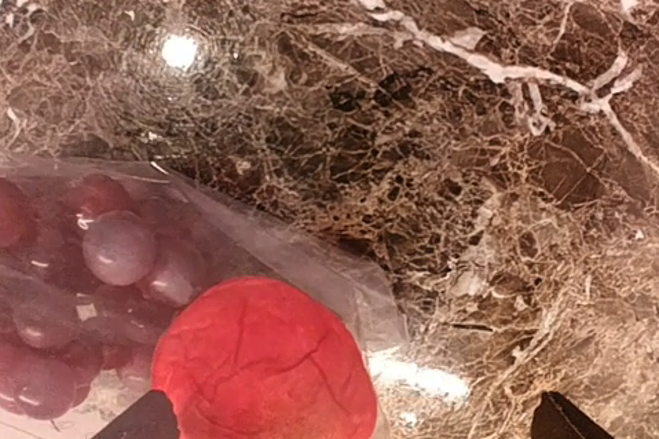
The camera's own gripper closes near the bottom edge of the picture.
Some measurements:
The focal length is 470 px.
**Question:** What's the distance to the red round toy fruit at pixel column 263, row 391 from the camera position?
A: 11.7 centimeters
B: 6.3 centimeters
**Answer:** A: 11.7 centimeters

**Question:** left/right distance from the fingertips to the red round toy fruit at pixel column 263, row 391
A: left: 2.5 centimeters
B: right: 2.5 centimeters
**Answer:** A: left: 2.5 centimeters

